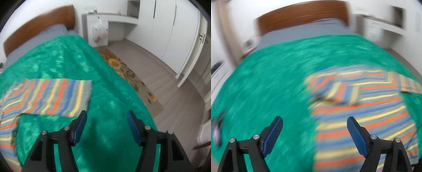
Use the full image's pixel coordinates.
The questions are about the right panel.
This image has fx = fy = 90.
The vector from the small striped sweater at (x=361, y=113) to the green bedspread at (x=270, y=82) has a length of 16.7 inches.
In camera coordinates, the green bedspread at (x=270, y=82) has a depth of 17.0 inches.
Pixel (x=329, y=139) is at a depth of 8.5 inches.
Relative to the camera, the brown headboard at (x=300, y=14) sits at a depth of 50.9 inches.
From the viewpoint of this photo, pixel (x=369, y=23) is 46.1 inches away.
The estimated depth of the small striped sweater at (x=361, y=113) from the camera is 10.2 inches.
As the crow flies, pixel (x=329, y=139) to the brown headboard at (x=300, y=14) is 71.4 inches.
Measured point to point, pixel (x=326, y=26) and pixel (x=331, y=29) are 5.4 inches apart.
